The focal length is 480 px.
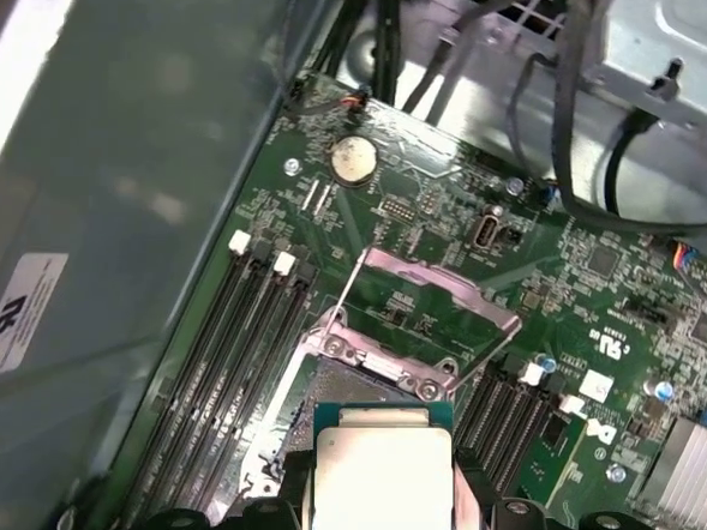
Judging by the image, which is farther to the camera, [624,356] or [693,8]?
[624,356]

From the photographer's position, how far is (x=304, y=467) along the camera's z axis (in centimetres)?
13.5

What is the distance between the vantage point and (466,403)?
215 mm

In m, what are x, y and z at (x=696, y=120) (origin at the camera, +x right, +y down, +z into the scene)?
(0.103, -0.043, 0.142)

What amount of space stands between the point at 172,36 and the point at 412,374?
0.508ft

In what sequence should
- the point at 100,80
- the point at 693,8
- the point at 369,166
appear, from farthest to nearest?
the point at 369,166 → the point at 693,8 → the point at 100,80

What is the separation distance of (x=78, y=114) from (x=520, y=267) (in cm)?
18.4

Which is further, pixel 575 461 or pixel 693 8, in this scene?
pixel 575 461

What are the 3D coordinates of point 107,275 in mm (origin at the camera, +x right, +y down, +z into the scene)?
(-70, 3, 134)

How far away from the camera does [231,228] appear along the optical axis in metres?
0.21

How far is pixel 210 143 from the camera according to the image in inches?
6.40

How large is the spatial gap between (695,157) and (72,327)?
273mm

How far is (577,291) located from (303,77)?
0.16 m

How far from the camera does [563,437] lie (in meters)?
0.20

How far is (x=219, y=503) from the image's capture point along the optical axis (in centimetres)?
21.3

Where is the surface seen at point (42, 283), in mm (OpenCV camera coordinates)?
(-69, 4, 106)

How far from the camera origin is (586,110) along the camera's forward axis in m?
0.23

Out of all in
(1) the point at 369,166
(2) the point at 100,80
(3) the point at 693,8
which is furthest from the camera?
(1) the point at 369,166

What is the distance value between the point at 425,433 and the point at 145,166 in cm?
11.3

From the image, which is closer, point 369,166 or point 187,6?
point 187,6

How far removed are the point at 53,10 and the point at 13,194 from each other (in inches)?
1.15

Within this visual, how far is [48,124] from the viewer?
0.08m

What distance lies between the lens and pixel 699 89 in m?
0.14
